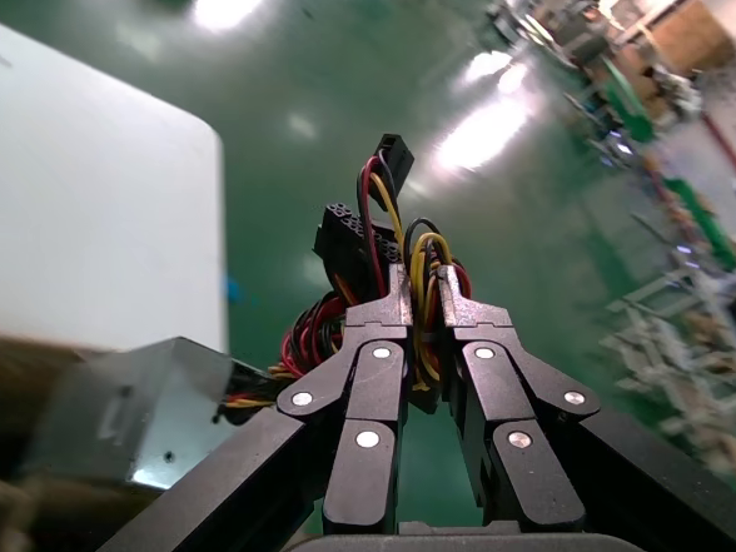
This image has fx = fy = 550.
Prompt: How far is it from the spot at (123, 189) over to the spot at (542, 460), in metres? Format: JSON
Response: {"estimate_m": 0.839}

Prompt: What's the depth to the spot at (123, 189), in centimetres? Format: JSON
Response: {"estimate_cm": 81.2}

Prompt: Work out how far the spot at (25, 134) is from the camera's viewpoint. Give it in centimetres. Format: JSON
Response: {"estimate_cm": 75.3}

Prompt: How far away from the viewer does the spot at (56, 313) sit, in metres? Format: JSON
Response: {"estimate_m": 0.663}

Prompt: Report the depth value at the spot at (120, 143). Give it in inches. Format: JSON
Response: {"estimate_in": 33.4}

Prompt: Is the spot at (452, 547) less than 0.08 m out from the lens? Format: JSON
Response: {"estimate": true}

